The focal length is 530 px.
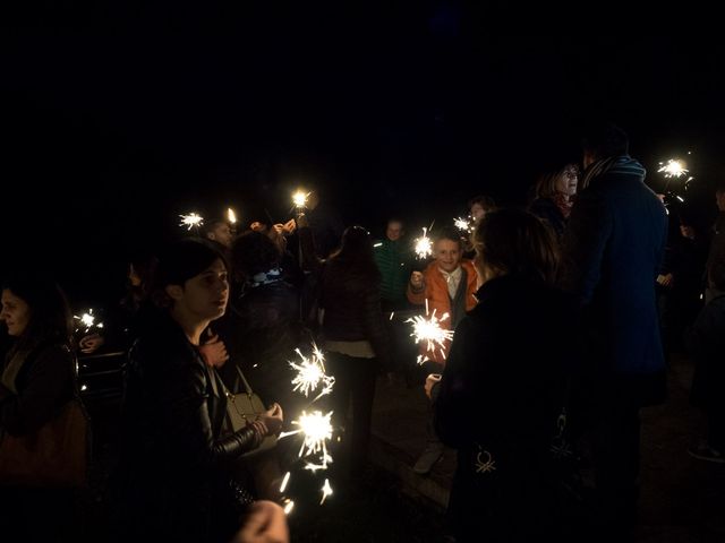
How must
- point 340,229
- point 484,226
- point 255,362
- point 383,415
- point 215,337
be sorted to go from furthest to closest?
point 340,229
point 383,415
point 255,362
point 215,337
point 484,226

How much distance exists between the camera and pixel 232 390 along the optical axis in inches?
145

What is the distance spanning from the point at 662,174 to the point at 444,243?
281 inches

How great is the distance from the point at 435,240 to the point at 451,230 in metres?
0.21

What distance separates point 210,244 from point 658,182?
32.6 feet

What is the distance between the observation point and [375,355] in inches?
209

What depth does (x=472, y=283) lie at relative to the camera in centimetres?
488

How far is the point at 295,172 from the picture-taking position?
1928 centimetres

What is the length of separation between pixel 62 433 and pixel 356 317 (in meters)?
2.66

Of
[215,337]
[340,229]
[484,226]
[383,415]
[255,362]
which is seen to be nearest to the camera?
[484,226]

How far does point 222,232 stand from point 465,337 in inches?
247

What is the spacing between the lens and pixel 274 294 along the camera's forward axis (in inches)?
182

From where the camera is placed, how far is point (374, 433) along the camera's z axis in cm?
629

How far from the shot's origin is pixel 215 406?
8.61 feet

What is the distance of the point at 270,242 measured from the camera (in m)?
4.67

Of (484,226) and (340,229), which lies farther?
(340,229)

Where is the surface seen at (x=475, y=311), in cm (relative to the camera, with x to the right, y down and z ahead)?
(52, 19, 246)

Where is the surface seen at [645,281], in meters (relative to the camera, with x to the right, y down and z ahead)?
(1.86, 0.06, 3.48)

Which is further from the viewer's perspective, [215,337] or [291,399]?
[291,399]

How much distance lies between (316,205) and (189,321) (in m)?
6.91

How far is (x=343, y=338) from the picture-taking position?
5.27m

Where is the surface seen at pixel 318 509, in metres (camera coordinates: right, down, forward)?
(-0.41, 2.26, 5.03)

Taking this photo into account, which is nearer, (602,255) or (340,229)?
(602,255)
